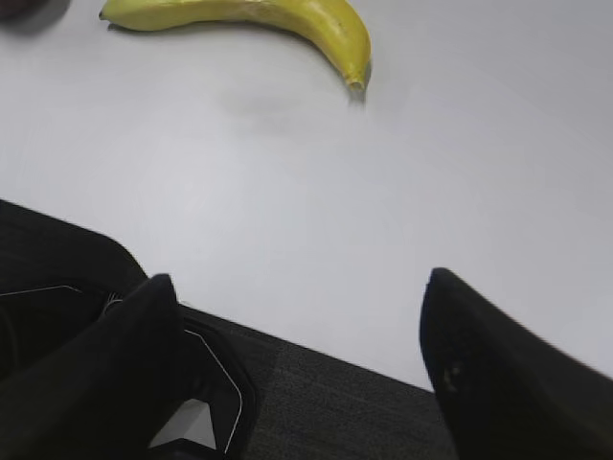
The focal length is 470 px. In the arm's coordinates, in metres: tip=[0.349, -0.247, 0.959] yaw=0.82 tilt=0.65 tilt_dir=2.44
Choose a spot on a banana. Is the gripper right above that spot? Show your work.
Banana: at (260, 17)
Spot straight below the gripper: (309, 316)
Offset right in the image ~ -0.033 m
Offset up in the image ~ 0.210 m
Image right, in the arm's axes = (cos(yaw), sin(yaw)) = (cos(0.82), sin(0.82)) = (0.682, 0.731)
Image up, in the arm's axes = (-sin(yaw), cos(yaw)) = (-0.731, 0.682)
Move = offset right * image right + offset up * image up = -0.033 * (0.682, 0.731) + 0.210 * (-0.731, 0.682) = (-0.176, 0.119) m
Target = tip + move = (0.349, -0.247) + (-0.176, 0.119) = (0.173, -0.128) m
Length of the move = sqrt((-0.176)**2 + 0.119**2) = 0.212 m
Lined up (within 0.02 m)? 0.212 >= 0.02, so no
